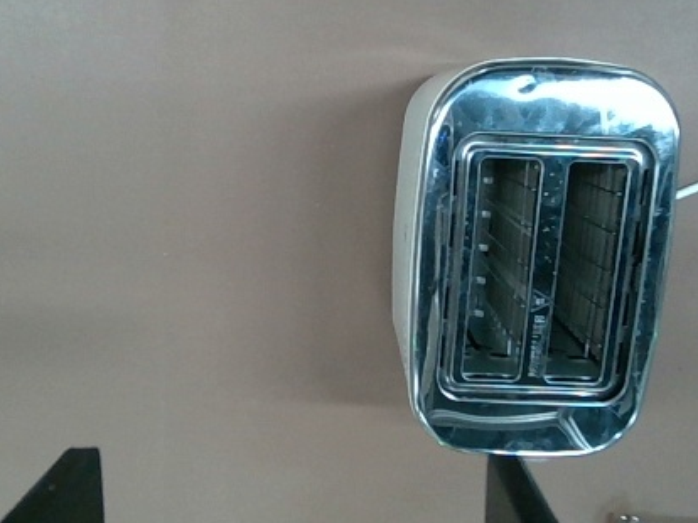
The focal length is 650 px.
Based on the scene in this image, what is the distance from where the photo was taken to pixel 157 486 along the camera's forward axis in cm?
62.7

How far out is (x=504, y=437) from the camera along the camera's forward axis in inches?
16.59

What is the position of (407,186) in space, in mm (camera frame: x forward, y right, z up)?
(460, 41, 53)

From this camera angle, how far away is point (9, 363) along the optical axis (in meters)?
0.596

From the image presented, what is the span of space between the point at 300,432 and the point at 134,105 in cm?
32.9

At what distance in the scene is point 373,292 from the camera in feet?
1.911

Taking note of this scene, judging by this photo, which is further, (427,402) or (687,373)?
(687,373)

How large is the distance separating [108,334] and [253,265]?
0.485 ft

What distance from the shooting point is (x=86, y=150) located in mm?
550

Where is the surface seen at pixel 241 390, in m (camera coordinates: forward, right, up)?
(0.604, -0.098, -0.118)

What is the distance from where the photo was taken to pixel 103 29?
0.526 metres

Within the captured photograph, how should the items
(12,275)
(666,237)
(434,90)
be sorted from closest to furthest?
(666,237)
(434,90)
(12,275)

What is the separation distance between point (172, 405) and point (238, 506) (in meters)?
0.119

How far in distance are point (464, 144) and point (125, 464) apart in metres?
0.452

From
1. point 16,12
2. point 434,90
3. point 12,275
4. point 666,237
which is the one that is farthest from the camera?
point 12,275

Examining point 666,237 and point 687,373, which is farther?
point 687,373

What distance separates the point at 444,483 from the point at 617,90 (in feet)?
1.338

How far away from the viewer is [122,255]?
22.53 inches

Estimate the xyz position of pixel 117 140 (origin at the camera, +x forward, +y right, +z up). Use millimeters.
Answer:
(548, -197, 103)

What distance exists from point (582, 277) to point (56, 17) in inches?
18.07

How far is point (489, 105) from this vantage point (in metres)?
0.371

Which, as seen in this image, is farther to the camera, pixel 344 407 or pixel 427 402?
pixel 344 407

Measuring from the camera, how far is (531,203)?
0.392m
